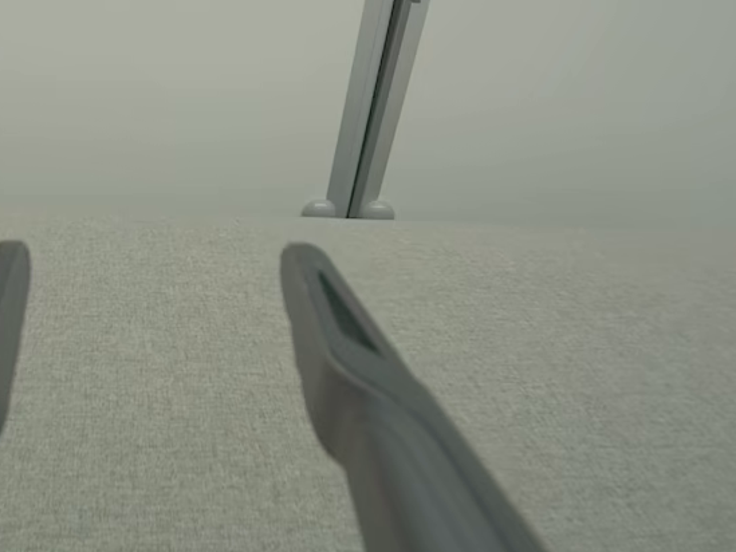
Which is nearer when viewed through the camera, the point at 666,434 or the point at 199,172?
the point at 666,434

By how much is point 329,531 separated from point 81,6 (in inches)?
21.62

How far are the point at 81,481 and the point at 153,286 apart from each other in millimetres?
135

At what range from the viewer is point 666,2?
0.760 metres

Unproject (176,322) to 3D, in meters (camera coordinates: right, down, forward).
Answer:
(-0.094, 0.024, 0.317)

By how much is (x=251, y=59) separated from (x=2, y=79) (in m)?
0.260

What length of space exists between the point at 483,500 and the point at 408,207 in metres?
0.745

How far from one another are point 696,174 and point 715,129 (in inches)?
2.28

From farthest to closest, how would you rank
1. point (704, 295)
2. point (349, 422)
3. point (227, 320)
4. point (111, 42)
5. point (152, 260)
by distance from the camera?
point (111, 42) > point (704, 295) > point (152, 260) > point (227, 320) > point (349, 422)

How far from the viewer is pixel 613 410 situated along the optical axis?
0.336 metres

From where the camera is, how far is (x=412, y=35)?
699mm

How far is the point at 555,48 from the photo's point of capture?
0.753m

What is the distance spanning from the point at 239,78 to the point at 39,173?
243 millimetres

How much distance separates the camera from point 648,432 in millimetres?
328

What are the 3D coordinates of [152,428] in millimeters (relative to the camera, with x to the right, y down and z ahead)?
(-85, 63, 256)

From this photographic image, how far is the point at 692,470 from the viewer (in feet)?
1.028

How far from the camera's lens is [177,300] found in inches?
13.14

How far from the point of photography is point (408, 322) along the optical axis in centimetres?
36.0

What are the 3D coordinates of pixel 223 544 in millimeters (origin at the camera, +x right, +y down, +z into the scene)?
(-49, 92, 223)

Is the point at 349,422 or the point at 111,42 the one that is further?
the point at 111,42

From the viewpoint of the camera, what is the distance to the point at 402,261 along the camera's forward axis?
16.77 inches

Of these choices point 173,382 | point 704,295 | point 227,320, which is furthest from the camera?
point 704,295

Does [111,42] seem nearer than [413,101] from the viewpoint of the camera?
Yes
